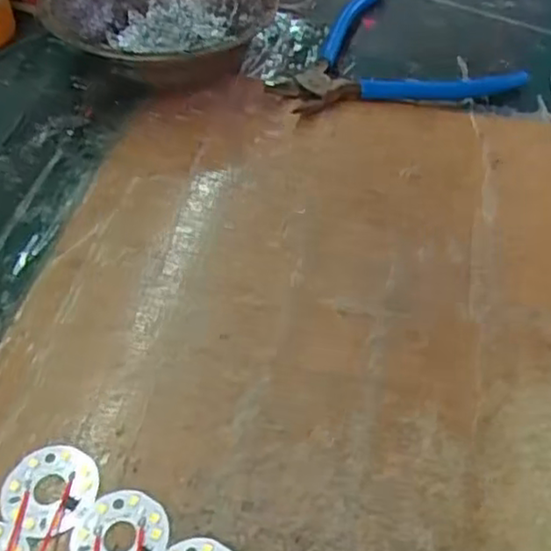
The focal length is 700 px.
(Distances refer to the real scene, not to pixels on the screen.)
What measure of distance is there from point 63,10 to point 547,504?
34.8cm

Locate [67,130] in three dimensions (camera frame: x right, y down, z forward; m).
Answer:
(-0.110, -0.077, 0.377)

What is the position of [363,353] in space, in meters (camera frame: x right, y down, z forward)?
(0.037, 0.032, 0.290)

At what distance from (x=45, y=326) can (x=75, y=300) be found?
1.6cm

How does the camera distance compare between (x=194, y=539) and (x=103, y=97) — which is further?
(x=103, y=97)

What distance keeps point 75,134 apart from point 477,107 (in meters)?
0.226

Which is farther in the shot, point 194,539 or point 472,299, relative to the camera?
point 472,299

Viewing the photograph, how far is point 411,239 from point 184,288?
0.108 metres

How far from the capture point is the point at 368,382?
281 mm

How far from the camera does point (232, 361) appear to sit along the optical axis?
0.937ft

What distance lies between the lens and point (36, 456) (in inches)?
10.23

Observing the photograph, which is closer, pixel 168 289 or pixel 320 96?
pixel 168 289

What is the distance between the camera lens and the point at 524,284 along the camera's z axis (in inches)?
12.31

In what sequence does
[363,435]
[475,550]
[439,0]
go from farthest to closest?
[439,0], [363,435], [475,550]

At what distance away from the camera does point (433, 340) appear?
0.292 m

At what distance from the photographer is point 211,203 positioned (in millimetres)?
339

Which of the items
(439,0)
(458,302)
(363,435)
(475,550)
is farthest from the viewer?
(439,0)

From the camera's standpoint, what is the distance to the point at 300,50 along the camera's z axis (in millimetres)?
428

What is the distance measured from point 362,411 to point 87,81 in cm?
25.3

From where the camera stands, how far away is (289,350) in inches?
11.35

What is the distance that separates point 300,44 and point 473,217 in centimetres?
17.0

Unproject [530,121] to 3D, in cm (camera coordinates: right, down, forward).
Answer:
(14.6, -8.8, 38.5)

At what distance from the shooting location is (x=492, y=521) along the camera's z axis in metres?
0.247
